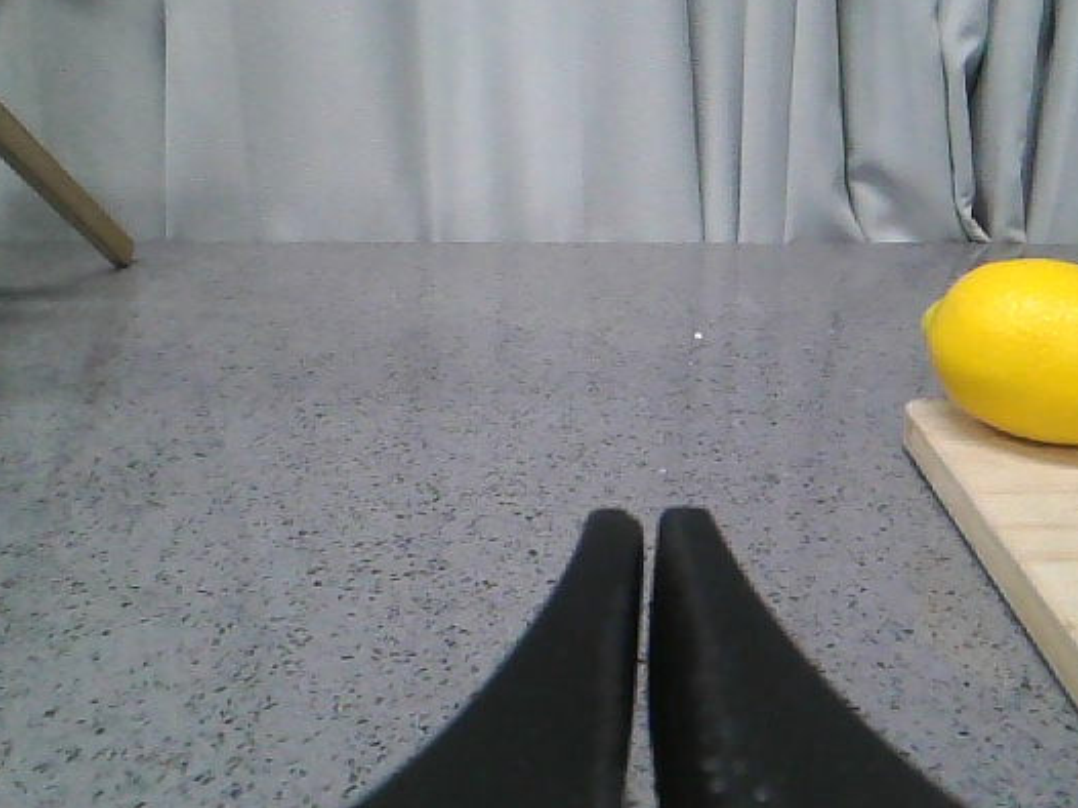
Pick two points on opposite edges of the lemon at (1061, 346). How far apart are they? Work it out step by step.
Actual size ≈ 6.3 cm
Edge pixels: (1061, 261), (1061, 441)
Size in the image = 441 − 261 = 180 px
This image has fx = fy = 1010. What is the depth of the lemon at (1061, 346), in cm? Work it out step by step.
Distance from the camera = focal length × actual size ÷ size in the image = 1010 × 6.3 ÷ 180 = 35.4 cm
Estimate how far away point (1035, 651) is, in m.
0.281
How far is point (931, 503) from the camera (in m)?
0.360
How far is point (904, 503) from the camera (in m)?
0.360
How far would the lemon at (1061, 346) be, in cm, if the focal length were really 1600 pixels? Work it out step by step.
Distance from the camera = focal length × actual size ÷ size in the image = 1600 × 6.3 ÷ 180 = 56.0 cm
